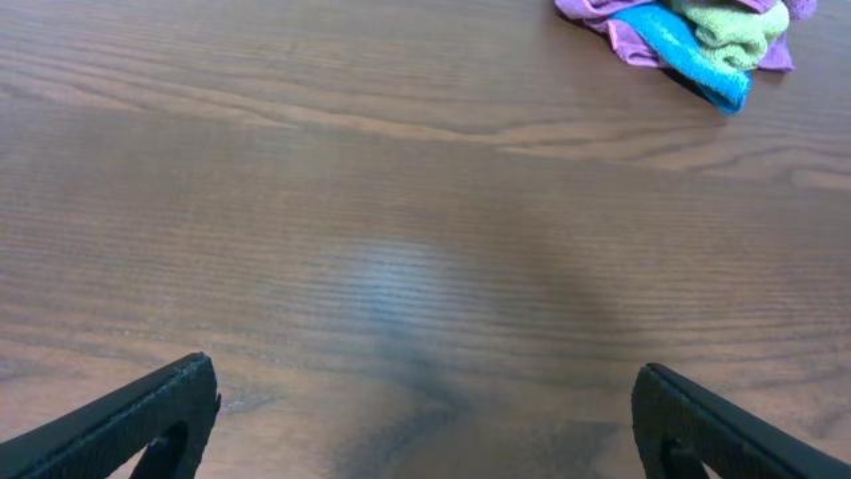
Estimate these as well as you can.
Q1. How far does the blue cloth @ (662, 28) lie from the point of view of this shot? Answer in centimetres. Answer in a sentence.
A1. From the viewpoint of this photo, the blue cloth is 37.3 cm away.

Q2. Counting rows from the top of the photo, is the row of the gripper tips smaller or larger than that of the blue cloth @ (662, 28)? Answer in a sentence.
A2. The row number is larger for the gripper tips.

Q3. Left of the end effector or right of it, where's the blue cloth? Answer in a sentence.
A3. To grasp the blue cloth, the jaws have to slide right.

